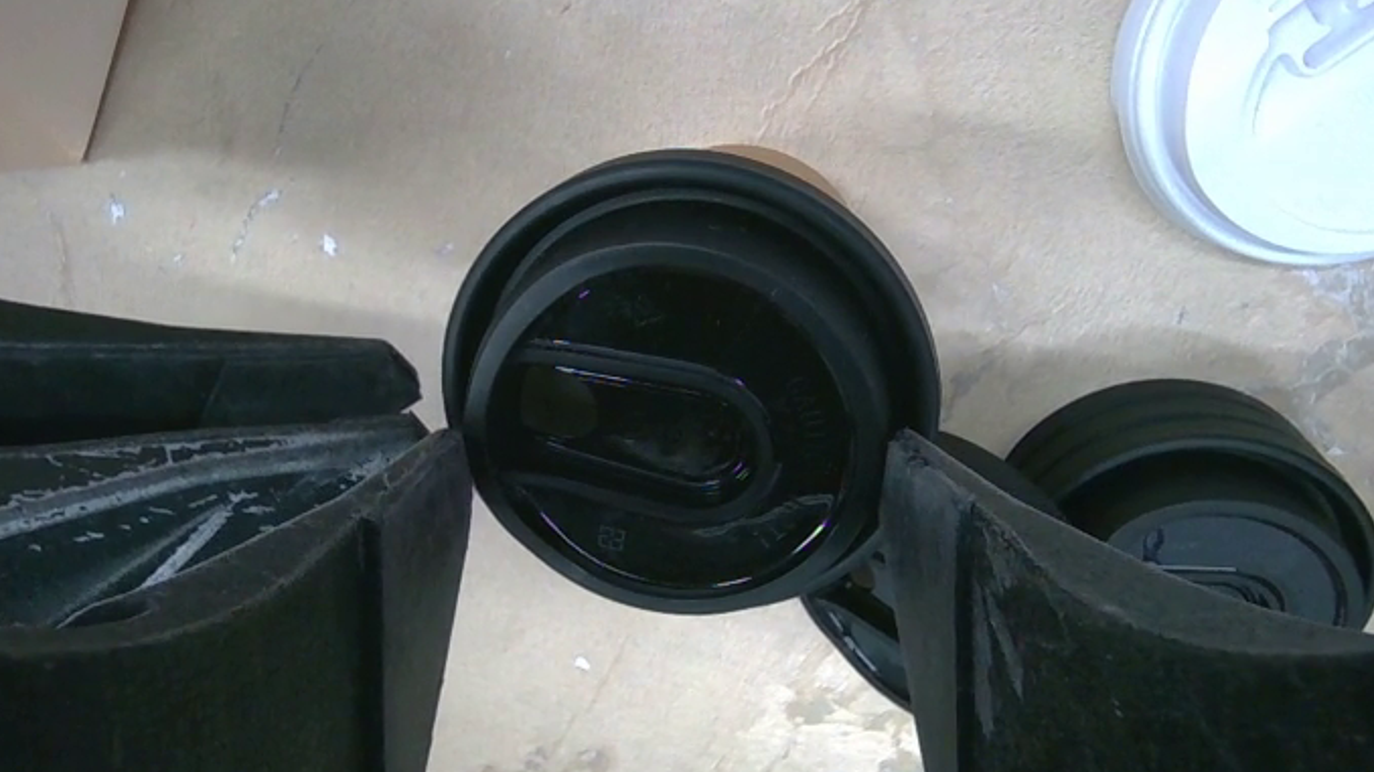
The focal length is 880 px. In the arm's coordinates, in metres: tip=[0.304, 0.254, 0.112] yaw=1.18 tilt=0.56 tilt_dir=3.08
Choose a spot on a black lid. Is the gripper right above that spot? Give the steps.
Black lid: pixel (690, 369)
Spot straight below the gripper: (675, 448)
Offset right in the picture: about 0.003 m
Offset up in the picture: about 0.016 m
Picture right, in the arm's axes = (cos(yaw), sin(yaw)) = (cos(1.18), sin(1.18)) = (0.381, 0.925)
Picture up, in the arm's axes = (-sin(yaw), cos(yaw)) = (-0.925, 0.381)
Move = offset right * picture right + offset up * picture up = 0.003 * (0.381, 0.925) + 0.016 * (-0.925, 0.381) = (-0.014, 0.009) m
New position = tip + move = (0.304, 0.254) + (-0.014, 0.009) = (0.290, 0.263) m
Length of the move = sqrt((-0.014)^2 + 0.009^2) = 0.017 m
Lined up (within 0.02 m)? 0.017 < 0.02, so yes
